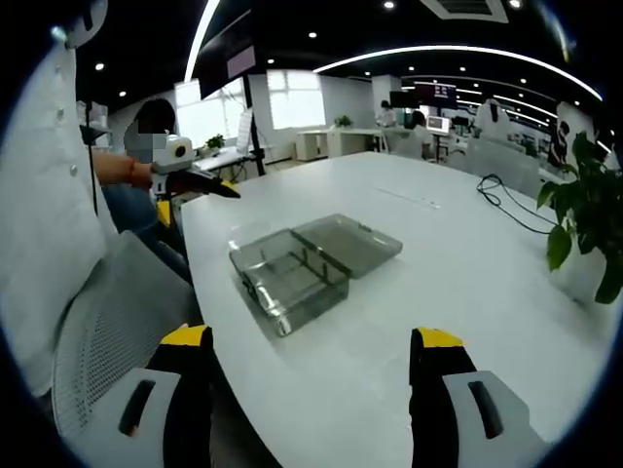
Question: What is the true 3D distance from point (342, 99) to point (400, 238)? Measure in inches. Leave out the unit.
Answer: 251.6

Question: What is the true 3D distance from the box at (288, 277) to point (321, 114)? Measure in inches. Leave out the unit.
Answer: 235.4

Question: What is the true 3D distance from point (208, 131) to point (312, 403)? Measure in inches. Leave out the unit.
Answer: 203.9

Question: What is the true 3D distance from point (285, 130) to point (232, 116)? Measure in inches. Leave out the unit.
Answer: 57.5

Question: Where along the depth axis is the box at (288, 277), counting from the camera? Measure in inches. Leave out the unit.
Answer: 12.5

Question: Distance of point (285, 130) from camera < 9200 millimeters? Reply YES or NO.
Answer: YES

